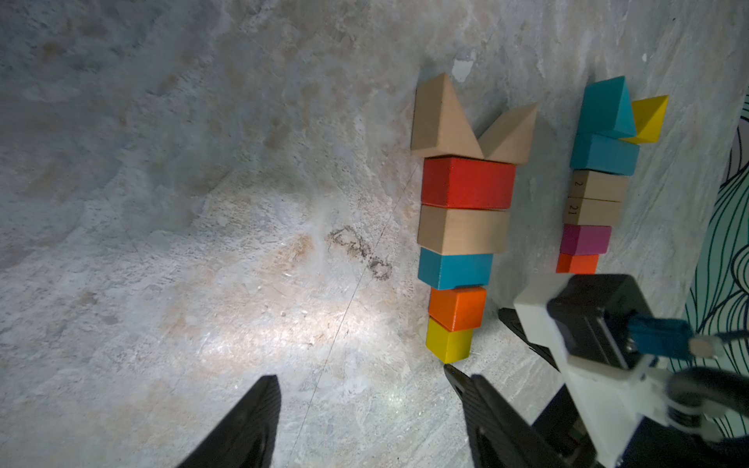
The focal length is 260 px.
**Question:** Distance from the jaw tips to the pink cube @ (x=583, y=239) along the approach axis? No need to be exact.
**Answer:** Estimated 0.17m.

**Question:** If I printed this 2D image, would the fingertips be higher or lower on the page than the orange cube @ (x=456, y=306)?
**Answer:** In the 2D image, the fingertips appear lower than the orange cube @ (x=456, y=306).

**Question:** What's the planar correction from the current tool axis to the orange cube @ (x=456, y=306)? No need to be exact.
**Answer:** Shift 0.06m right and 0.04m down.

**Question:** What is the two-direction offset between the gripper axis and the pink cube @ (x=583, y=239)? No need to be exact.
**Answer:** It's 0.22m right and 0.03m down in the gripper's frame.

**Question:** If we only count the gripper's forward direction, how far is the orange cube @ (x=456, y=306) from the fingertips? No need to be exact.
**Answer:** 0.09m more.

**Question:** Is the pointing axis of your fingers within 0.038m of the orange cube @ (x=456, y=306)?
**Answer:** no

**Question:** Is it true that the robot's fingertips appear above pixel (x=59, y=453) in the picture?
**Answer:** Yes.

